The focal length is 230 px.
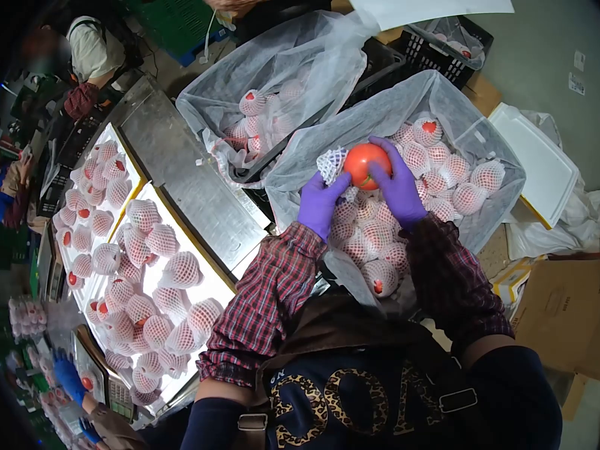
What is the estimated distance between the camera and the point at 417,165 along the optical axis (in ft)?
1.78

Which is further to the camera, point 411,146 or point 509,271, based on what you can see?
point 509,271

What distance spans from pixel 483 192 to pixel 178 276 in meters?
0.69

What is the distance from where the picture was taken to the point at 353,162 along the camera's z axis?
34.0 cm

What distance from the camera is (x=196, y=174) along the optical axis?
57.4 centimetres

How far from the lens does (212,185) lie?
56.3 centimetres

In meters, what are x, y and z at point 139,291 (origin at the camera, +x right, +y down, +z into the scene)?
(-0.456, 0.179, 0.512)

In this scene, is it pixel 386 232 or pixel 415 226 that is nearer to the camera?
pixel 415 226

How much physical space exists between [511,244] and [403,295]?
59.56 inches

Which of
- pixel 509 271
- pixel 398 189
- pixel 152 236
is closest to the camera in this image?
pixel 398 189

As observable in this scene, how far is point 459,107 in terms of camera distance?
1.272 ft

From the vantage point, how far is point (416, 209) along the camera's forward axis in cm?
31.5

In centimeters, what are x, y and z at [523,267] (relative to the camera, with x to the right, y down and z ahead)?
(147.0, 28.0, 96.5)

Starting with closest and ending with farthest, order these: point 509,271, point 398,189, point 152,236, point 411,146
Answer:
point 398,189, point 152,236, point 411,146, point 509,271

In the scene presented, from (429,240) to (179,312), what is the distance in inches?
20.80

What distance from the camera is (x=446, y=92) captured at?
393mm

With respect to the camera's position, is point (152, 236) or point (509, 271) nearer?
point (152, 236)

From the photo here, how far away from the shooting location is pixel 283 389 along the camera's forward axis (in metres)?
0.19

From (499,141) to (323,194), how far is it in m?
0.43

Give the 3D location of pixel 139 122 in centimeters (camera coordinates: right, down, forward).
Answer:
(-63.6, -39.4, 66.8)

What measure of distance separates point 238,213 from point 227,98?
354 millimetres

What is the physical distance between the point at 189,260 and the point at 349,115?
17.41 inches

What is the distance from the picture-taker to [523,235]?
0.97 m
